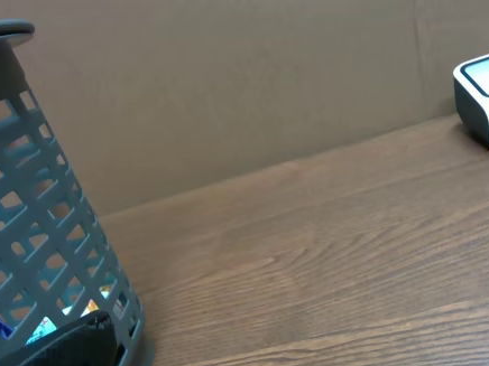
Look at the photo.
**What lateral offset do the fingertips have to make up to be aligned with the grey plastic basket near 27,257?
[a] right 15.8 cm [b] left 15.8 cm**
[b]

**What's the z-distance of the grey plastic basket near 27,257 from the camera?
[a] 99.9 cm [b] 45.8 cm [c] 21.0 cm**
[c]

